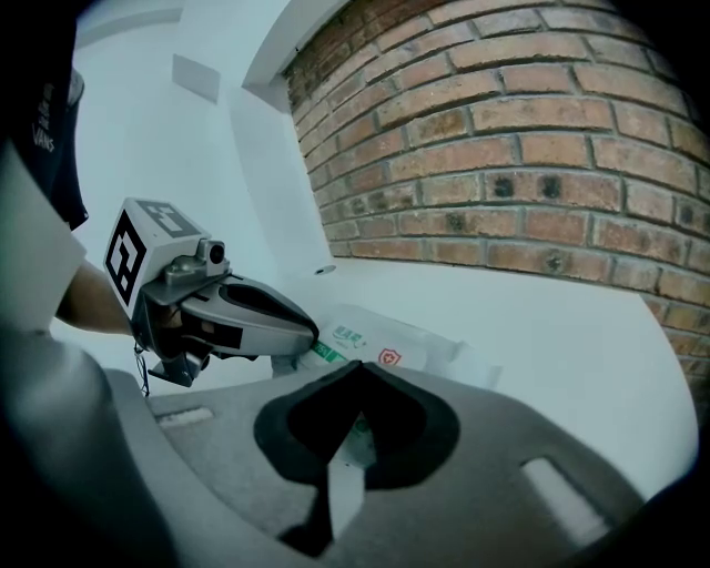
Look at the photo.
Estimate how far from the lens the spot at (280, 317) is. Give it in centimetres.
12.9 centimetres
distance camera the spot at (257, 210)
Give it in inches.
17.2 inches
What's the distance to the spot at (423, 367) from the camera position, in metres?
0.114 metres
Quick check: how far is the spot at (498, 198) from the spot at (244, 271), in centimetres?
63.3 centimetres
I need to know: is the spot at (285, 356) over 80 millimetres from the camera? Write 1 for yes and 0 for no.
1
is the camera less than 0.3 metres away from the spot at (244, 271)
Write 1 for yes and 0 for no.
0
